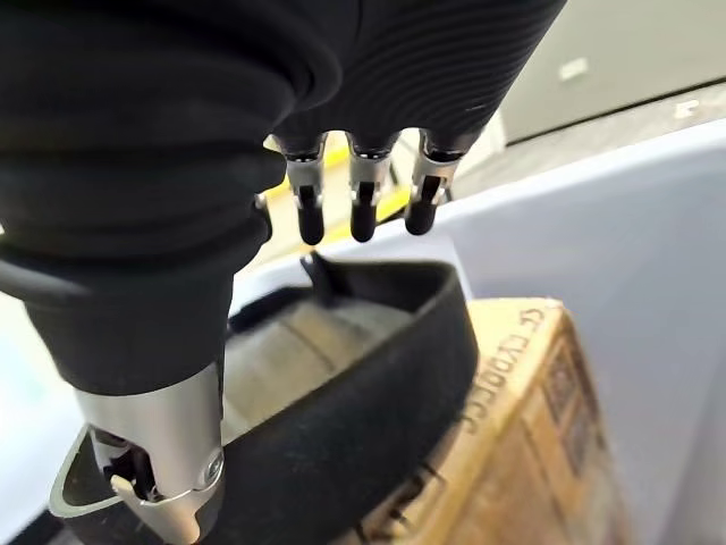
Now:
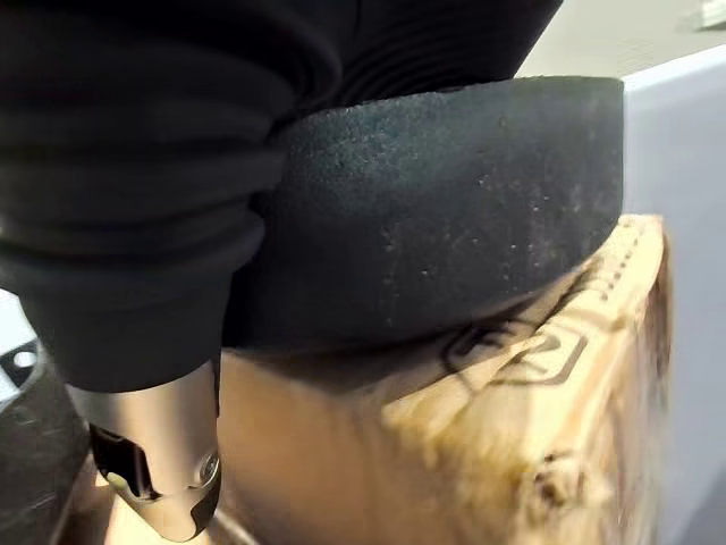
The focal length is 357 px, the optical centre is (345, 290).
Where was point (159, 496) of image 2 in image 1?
on the gripper
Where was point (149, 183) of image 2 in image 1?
on the gripper
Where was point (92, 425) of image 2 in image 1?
on the gripper
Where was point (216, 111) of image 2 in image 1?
on the gripper
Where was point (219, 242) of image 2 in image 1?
on the gripper
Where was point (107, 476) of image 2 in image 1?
on the gripper
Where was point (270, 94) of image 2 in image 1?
on the gripper
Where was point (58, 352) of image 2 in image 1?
on the gripper
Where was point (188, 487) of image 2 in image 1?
on the gripper
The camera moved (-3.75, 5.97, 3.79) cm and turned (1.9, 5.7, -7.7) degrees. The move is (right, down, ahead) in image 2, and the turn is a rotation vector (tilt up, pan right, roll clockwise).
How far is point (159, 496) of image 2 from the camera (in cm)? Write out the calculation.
Match in image 1: it moves with the camera, so can't triangulate
Depth by eye ~ 7.9 cm
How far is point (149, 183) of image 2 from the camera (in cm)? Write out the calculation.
Match in image 1: it moves with the camera, so can't triangulate
Depth by eye ~ 4.8 cm
